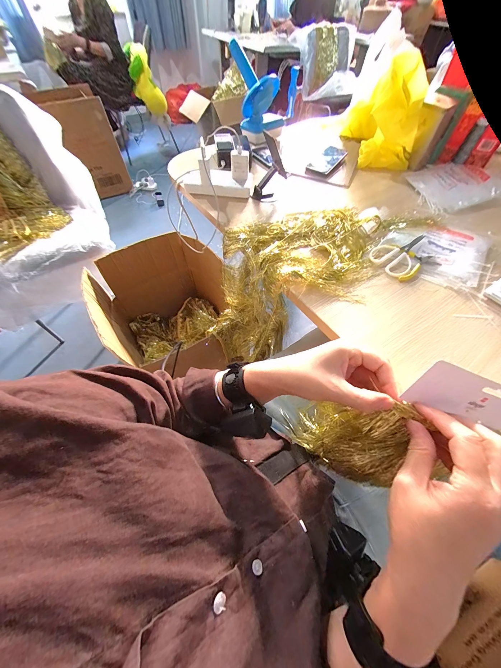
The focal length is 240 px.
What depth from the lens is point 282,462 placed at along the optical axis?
1.150 feet

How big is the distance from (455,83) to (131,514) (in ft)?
3.955

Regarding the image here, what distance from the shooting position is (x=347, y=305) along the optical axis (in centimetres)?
46.6

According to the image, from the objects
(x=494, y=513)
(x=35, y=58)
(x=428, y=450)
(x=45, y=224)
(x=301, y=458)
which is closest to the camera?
(x=494, y=513)

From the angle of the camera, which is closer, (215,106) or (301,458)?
(301,458)

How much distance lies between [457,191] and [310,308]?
1.975 feet

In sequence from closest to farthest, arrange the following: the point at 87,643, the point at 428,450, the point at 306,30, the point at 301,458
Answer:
the point at 87,643
the point at 428,450
the point at 301,458
the point at 306,30

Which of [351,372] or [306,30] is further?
[306,30]

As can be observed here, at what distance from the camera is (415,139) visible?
28.40 inches

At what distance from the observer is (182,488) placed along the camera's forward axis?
0.740ft

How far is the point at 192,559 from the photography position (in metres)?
0.203

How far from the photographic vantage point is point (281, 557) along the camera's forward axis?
25.3 cm

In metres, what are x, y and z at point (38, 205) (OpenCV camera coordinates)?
(-0.912, -0.553, 1.031)

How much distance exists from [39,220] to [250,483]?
1321mm

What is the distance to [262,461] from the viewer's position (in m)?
0.340

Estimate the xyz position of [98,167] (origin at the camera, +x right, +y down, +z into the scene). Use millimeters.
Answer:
(-1086, -1184, 1709)

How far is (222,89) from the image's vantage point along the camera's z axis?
2048mm

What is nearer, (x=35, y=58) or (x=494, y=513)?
(x=494, y=513)

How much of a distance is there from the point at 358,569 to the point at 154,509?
21.2 cm

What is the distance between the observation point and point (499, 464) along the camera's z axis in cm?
18.2

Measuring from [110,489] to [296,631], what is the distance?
213 mm

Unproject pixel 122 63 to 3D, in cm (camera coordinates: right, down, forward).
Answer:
(-92.0, -193.8, 171.7)

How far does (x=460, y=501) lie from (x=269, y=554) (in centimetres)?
19.3
